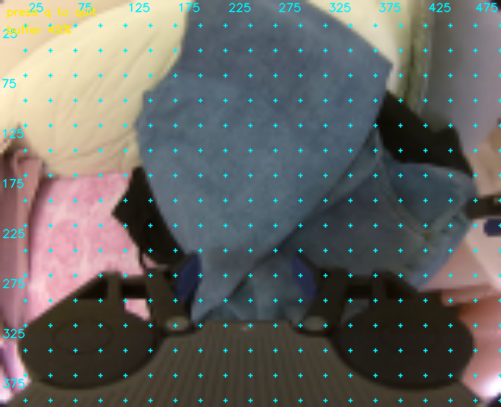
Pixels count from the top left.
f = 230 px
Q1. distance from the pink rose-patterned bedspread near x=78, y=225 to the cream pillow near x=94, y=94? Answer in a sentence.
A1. distance from the pink rose-patterned bedspread near x=78, y=225 to the cream pillow near x=94, y=94 is roughly 23.0 cm

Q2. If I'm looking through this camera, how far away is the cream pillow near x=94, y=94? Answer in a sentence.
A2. From where the picture was taken, the cream pillow near x=94, y=94 is about 24.0 cm away.

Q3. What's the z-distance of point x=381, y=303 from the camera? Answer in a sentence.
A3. The estimated depth of point x=381, y=303 from the camera is 6.7 cm.

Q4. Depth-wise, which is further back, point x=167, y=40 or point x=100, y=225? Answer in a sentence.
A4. Between point x=167, y=40 and point x=100, y=225, the more distant from the lens is point x=100, y=225.

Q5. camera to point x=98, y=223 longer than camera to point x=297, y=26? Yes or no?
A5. yes

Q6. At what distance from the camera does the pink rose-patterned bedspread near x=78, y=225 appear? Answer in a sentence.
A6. Seen from the camera, the pink rose-patterned bedspread near x=78, y=225 lies at a depth of 34.0 cm.

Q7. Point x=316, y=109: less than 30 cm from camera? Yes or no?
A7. yes

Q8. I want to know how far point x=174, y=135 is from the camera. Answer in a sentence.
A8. In this image, the depth of point x=174, y=135 is roughly 20.5 cm.

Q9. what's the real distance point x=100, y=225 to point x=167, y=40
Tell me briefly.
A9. Between point x=100, y=225 and point x=167, y=40, the distance is 29.3 cm.

